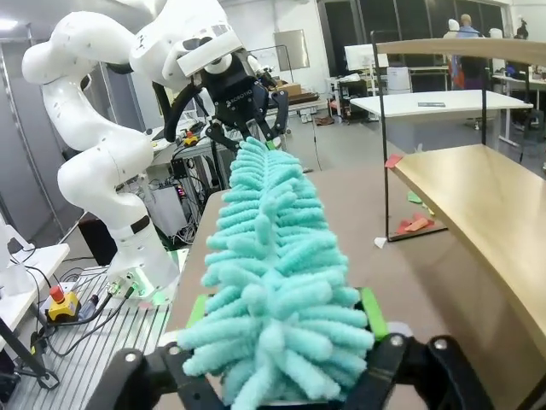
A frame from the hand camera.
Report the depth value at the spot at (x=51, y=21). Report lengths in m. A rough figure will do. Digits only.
2.6
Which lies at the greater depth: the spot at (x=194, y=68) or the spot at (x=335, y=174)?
spot at (x=335, y=174)
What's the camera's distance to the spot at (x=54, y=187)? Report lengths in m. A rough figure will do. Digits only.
3.3
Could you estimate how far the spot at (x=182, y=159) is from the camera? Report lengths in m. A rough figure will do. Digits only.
2.3
